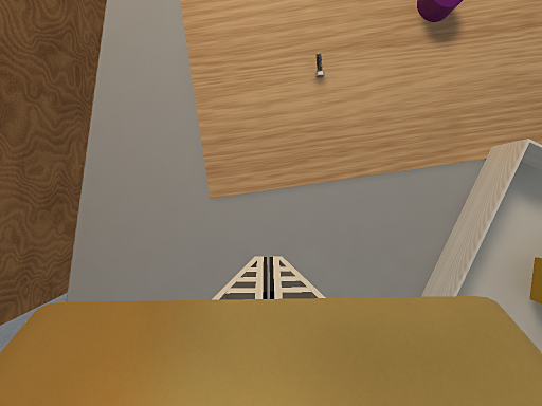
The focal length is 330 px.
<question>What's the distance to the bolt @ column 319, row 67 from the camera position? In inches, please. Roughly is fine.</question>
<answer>Somewhere near 14 in.</answer>
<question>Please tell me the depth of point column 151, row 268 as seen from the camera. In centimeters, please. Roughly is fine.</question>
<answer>Roughly 37 cm.</answer>
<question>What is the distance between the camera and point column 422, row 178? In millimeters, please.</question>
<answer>I'd say 372 mm.</answer>
